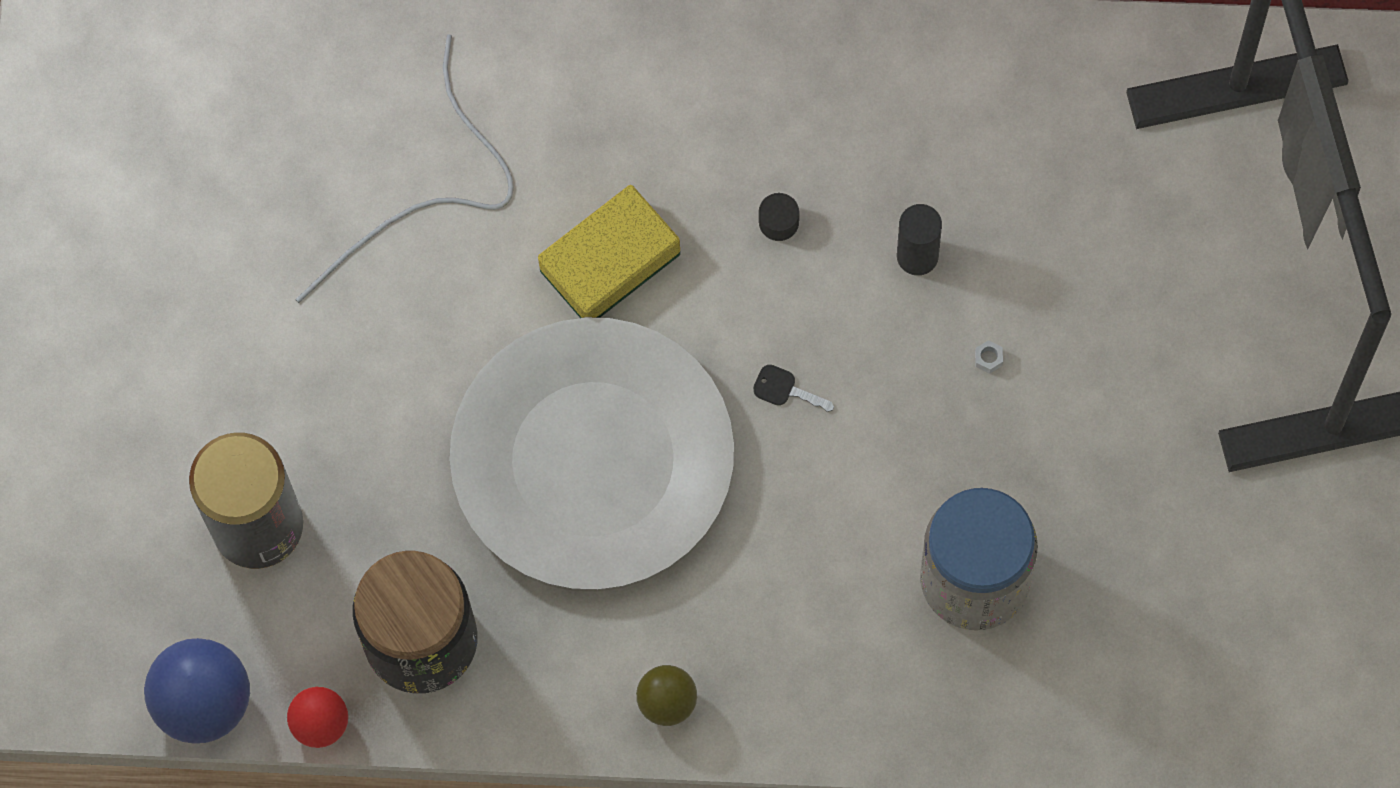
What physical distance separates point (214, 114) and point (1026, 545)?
698mm

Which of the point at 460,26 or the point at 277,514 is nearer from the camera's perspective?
the point at 277,514

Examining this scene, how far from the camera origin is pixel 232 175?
2.980 metres

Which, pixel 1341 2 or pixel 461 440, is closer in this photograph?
pixel 461 440

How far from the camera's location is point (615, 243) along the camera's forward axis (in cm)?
292.4

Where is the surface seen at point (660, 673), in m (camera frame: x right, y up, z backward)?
(-0.027, -0.194, -2.816)

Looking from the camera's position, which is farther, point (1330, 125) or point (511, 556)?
point (511, 556)

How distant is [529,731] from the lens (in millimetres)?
2846

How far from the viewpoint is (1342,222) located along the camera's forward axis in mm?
2763

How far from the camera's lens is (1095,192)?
296.3 centimetres

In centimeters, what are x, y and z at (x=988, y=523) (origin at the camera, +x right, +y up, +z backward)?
(19.8, -8.9, -277.5)

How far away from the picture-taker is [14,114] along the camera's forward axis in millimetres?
2999

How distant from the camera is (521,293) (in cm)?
294.7

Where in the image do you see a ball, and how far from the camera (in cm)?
[317, 717], 280.8 cm

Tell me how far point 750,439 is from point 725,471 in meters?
0.040

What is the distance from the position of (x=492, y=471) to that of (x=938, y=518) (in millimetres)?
335

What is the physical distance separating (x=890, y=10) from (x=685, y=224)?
0.227 metres

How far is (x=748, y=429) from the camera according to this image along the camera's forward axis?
2.911 meters
